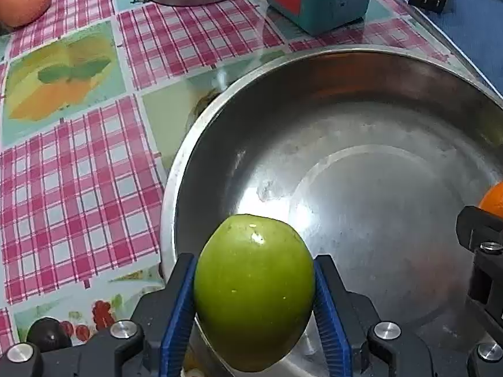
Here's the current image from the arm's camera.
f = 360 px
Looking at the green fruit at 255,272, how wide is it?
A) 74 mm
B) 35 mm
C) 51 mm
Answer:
B
